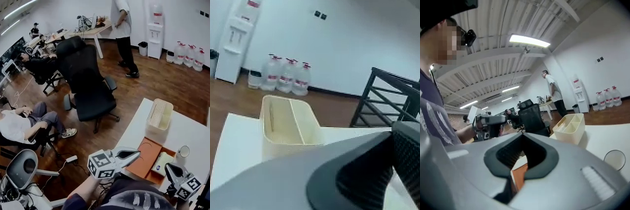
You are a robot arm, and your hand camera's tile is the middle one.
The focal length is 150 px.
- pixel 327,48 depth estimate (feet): 7.7
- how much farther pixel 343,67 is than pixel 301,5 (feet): 1.9
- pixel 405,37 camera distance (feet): 8.1
